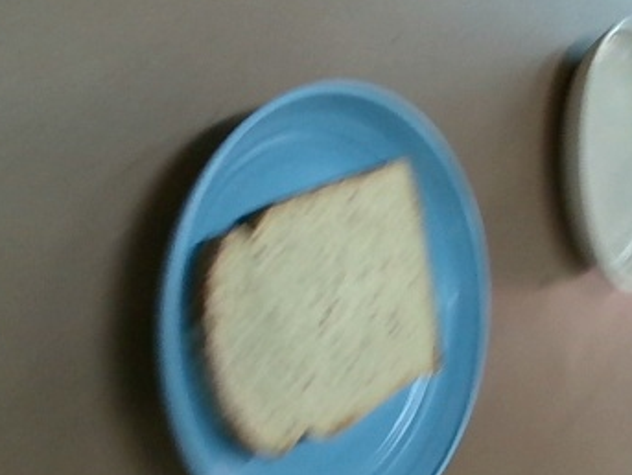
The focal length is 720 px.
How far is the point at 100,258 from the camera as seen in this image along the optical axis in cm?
25.8

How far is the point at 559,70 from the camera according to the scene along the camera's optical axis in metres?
0.52

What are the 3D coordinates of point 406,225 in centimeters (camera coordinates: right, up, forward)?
(4.3, 0.5, 33.8)

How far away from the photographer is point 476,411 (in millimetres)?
432

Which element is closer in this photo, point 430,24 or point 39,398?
point 39,398

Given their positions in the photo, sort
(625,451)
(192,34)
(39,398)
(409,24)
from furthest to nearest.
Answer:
1. (625,451)
2. (409,24)
3. (192,34)
4. (39,398)

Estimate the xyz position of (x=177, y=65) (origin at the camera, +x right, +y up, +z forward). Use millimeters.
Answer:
(-53, 66, 285)

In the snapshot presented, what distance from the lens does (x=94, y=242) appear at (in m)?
0.26

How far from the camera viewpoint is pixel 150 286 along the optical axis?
272mm

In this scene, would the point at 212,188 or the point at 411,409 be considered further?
the point at 411,409

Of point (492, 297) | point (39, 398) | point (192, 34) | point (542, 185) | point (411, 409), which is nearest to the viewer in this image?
point (39, 398)

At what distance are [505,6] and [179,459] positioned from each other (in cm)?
35.0

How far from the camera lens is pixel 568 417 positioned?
523 millimetres

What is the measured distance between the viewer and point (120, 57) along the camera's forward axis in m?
0.27

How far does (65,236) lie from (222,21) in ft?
0.37

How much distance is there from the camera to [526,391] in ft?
1.56

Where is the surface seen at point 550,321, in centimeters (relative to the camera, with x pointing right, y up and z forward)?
(16.7, -6.0, 50.3)

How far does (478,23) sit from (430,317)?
198 millimetres

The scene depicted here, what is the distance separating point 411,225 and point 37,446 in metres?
0.19

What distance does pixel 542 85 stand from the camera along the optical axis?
0.50 m

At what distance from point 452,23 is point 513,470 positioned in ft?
0.94

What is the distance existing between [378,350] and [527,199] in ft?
0.70

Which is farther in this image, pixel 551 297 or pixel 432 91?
pixel 551 297
